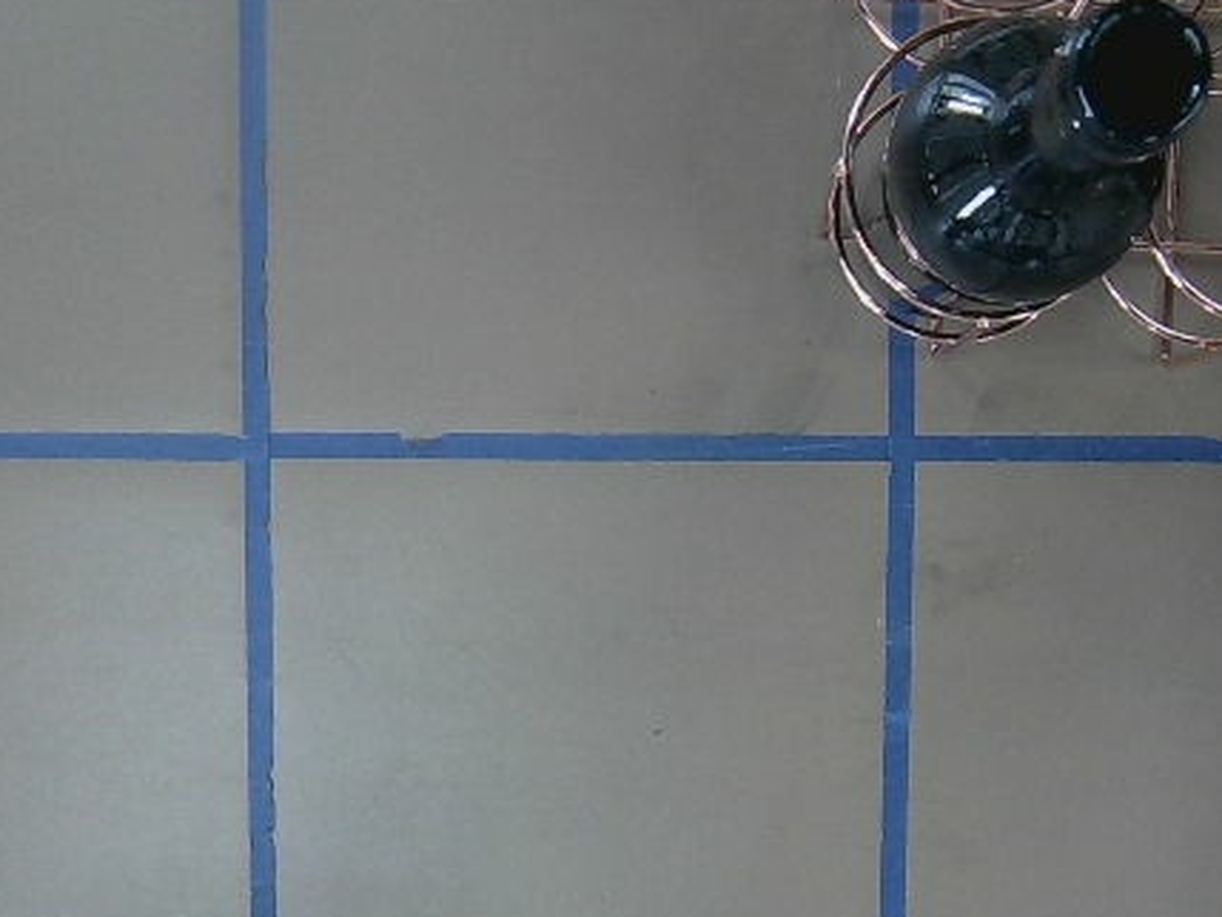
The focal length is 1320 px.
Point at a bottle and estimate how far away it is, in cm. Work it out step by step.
Location: (1024, 175)
Edges: (919, 82), (1156, 193)
Size in the image = sqrt((1156 - 919)^2 + (193 - 82)^2) = 262 px
Real size: about 6.7 cm
Depth = focal length * real size / size in the image = 1320 * 6.7 / 262 = 33.8 cm
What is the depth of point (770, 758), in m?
0.511
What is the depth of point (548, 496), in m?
0.503
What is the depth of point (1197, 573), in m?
0.507
